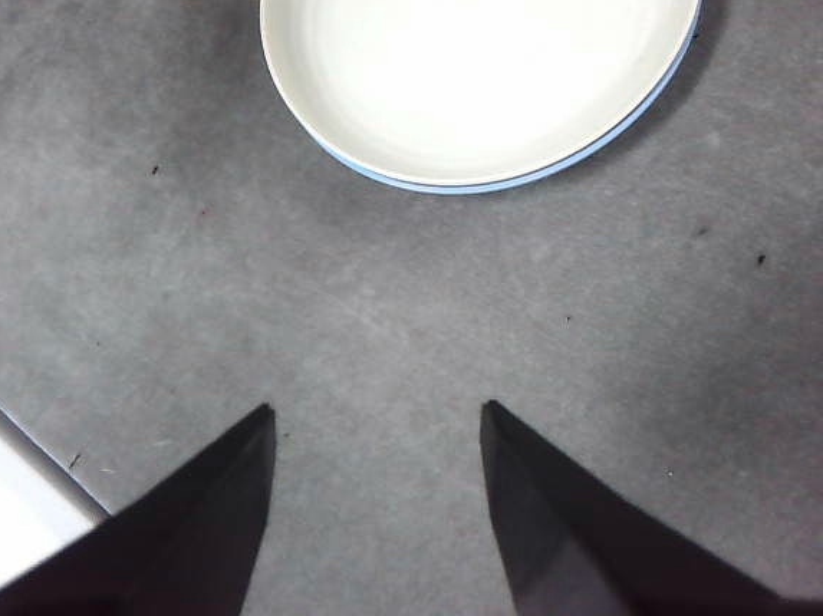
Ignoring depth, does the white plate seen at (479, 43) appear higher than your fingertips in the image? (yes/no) yes
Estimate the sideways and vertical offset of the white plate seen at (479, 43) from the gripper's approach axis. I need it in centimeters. 5.0 centimeters right, then 6.0 centimeters up
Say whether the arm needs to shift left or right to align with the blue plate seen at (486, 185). right
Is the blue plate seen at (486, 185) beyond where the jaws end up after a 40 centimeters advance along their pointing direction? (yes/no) no
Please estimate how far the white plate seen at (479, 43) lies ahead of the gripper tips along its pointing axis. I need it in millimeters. approximately 231 millimeters
